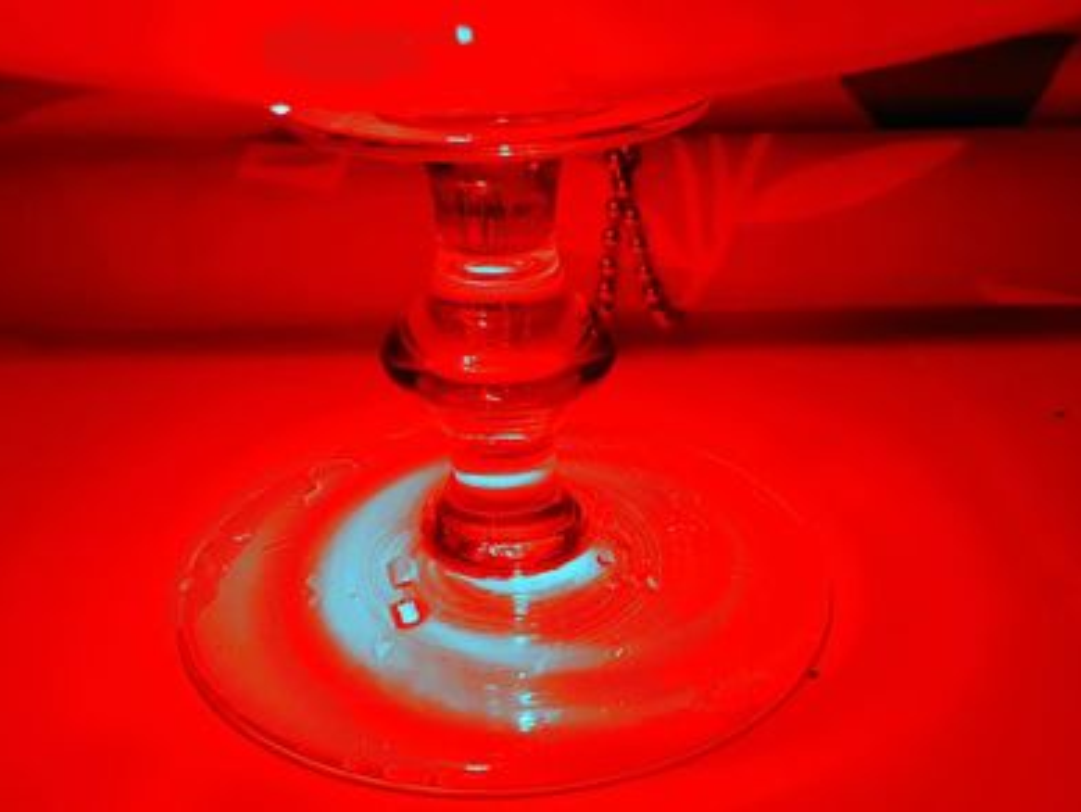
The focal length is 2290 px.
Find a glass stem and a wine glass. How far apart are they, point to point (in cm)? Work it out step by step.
Glass stem: pixel (501, 365), depth ≈ 28.3 cm
Wine glass: pixel (504, 526), depth ≈ 30.2 cm
Difference in the image plane ≈ 2.1 cm
Depth difference = 30.2 − 28.3 = 1.9 cm
Straight-line distance = √(difference in the image plane² + depth difference²) = √(2.1² + 1.9²) = 2.8 cm
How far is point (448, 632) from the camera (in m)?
0.291
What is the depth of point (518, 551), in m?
0.302
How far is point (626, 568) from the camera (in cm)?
30.5
